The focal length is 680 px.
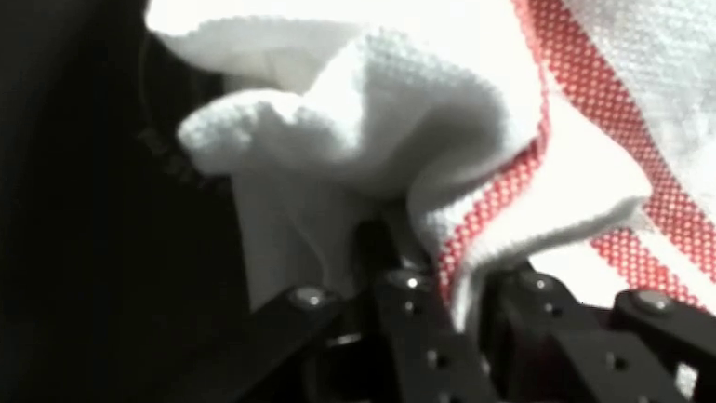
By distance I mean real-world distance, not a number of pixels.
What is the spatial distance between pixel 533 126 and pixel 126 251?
105 mm

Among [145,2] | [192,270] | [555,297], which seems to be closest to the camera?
[555,297]

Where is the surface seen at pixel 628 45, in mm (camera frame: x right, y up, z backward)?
(63, 37, -165)

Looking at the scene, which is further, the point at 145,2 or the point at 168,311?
the point at 168,311

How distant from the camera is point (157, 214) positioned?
0.172 meters

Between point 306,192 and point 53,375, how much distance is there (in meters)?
0.089

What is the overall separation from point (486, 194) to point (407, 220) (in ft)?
0.067

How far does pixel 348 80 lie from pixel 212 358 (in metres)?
0.062

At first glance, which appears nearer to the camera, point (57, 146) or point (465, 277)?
point (465, 277)

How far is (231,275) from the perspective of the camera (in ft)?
0.591

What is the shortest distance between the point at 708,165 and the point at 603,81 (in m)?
0.038

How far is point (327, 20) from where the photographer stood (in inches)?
5.41

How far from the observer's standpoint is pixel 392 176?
0.151 meters

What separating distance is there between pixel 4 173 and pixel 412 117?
10.3cm

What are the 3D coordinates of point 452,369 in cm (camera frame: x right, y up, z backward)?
(1.3, -2.4, -9.9)

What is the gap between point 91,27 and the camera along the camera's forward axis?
0.156m

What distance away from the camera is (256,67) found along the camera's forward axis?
0.485 ft

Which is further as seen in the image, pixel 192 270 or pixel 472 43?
pixel 192 270

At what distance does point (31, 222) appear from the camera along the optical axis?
0.553 feet

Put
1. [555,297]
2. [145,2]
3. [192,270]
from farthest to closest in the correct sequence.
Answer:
[192,270] > [145,2] > [555,297]

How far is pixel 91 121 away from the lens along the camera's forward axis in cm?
16.3

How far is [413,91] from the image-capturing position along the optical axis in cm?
13.4

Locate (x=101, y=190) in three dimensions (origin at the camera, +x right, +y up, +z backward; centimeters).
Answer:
(-6.5, 0.3, -16.8)
